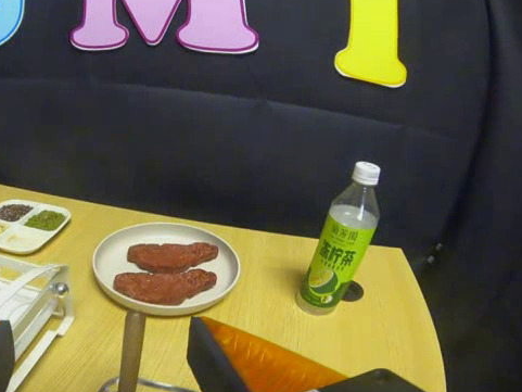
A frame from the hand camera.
1. From where this photo was taken, how far away is the spoon @ <125, 385>?
[A] 115 millimeters
[B] 181 millimeters
B
2. How far back is the round white plate @ <219, 266> relative to the surface at <303, 373>, as seen by the camera?
[A] 755 millimeters
[B] 357 millimeters
B
3. So which is further, the surface at <228, 294> or the surface at <271, 69>?
[A] the surface at <228, 294>
[B] the surface at <271, 69>
B
4. I'd like the distance from the camera to the green drink bottle @ <340, 242>.
[A] 381 millimeters
[B] 1647 millimeters
[C] 792 millimeters
[D] 3425 millimeters
A
5. Looking at this photo, what's the depth of the surface at <28, 347>?
[A] 150 millimeters
[B] 274 millimeters
B
